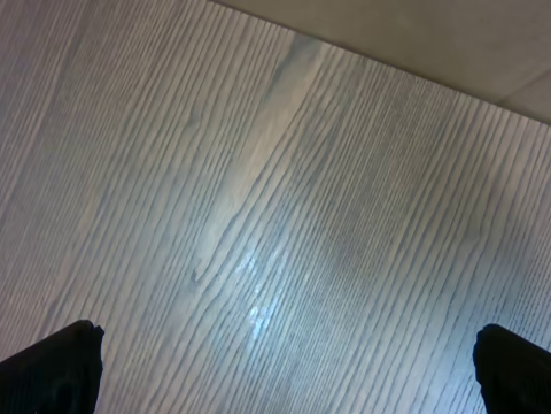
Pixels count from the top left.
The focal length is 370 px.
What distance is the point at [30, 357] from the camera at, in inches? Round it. 3 in
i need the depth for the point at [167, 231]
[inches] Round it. 14 in
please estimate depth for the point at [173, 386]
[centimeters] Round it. 36 cm
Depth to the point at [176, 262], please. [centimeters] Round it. 36 cm
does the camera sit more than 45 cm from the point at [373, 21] no
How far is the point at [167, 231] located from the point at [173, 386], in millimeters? 147 mm
